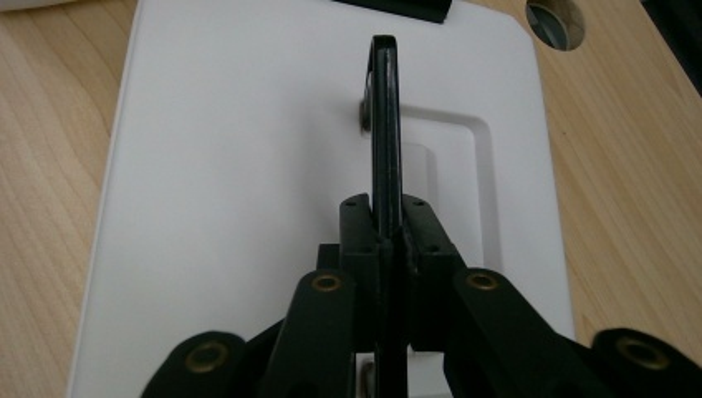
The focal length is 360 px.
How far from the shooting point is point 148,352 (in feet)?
0.442

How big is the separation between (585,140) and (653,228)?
0.237 ft

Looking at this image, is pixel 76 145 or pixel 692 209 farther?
pixel 692 209

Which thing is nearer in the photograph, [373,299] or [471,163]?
[373,299]

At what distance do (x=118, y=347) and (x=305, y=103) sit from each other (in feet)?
0.435

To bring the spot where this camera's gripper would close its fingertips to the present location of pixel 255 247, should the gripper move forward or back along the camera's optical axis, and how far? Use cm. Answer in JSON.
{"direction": "forward", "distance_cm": 4.9}

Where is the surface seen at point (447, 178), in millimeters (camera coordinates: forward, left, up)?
(202, -55, 11)

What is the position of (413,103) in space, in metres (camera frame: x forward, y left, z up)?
(0.199, -0.035, 0.052)

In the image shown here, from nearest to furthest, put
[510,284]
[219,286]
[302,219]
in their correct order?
[510,284] → [219,286] → [302,219]

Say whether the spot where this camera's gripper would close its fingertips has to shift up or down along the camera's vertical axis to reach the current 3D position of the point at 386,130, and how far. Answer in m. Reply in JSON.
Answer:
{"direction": "up", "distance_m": 0.025}

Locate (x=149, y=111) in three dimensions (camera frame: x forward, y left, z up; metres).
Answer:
(0.162, 0.091, 0.039)

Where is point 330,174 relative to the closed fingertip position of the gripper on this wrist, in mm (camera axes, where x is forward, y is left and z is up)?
(66, 19, 18)

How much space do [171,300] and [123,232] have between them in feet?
0.112

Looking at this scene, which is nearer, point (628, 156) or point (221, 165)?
point (221, 165)

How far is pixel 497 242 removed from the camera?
19.4 centimetres

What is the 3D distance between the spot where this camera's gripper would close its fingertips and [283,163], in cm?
7.7

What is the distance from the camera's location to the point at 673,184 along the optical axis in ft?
0.803

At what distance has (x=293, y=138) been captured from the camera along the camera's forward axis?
177 millimetres

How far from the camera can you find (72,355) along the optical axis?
0.487 ft

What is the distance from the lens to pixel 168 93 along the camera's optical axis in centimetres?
16.6

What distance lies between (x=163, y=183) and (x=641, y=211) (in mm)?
283

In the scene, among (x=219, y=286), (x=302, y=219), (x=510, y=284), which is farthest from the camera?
(x=302, y=219)

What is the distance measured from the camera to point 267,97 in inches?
7.01

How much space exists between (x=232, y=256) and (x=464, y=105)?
150 millimetres

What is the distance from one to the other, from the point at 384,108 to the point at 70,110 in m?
0.158

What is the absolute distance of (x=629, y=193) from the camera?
0.768 ft

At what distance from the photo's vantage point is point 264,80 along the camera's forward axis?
0.589 ft
